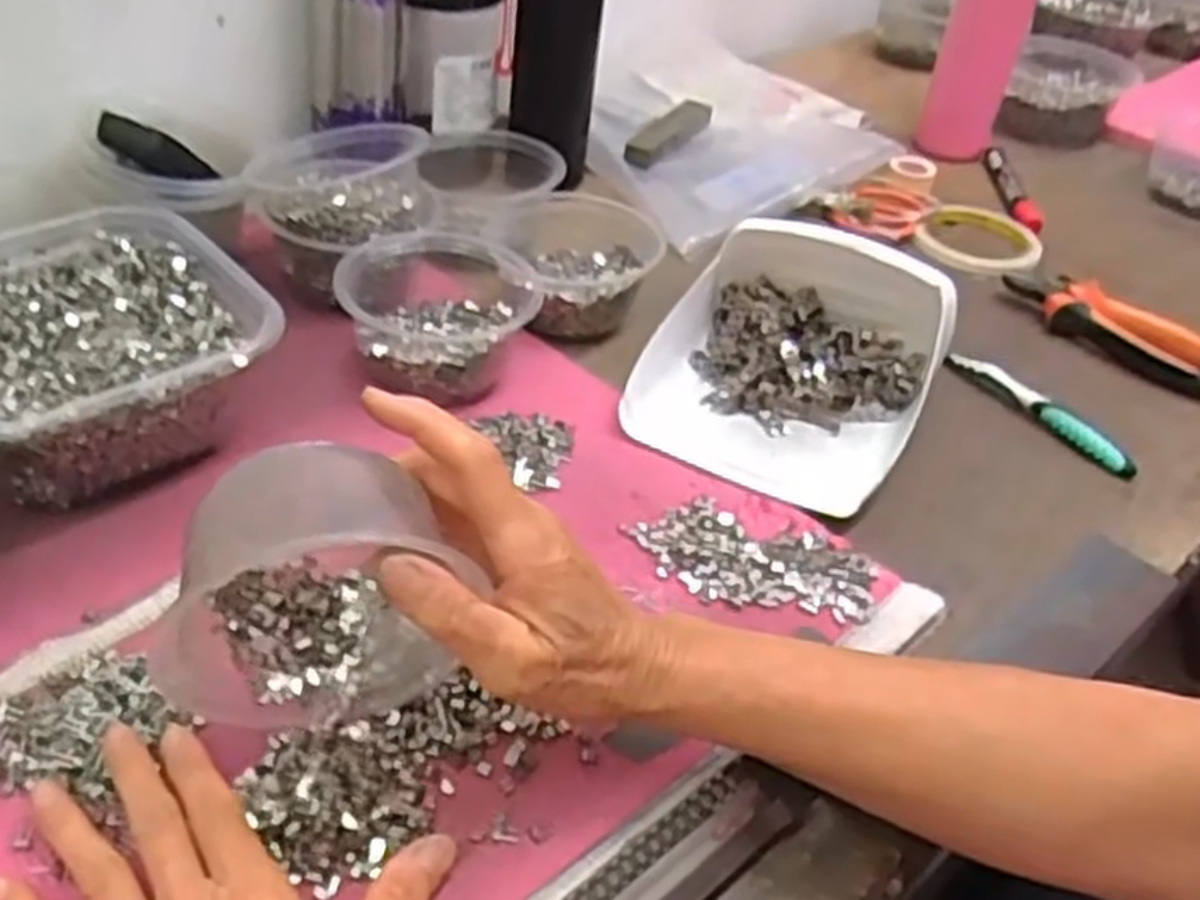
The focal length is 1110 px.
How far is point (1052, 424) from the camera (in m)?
0.676
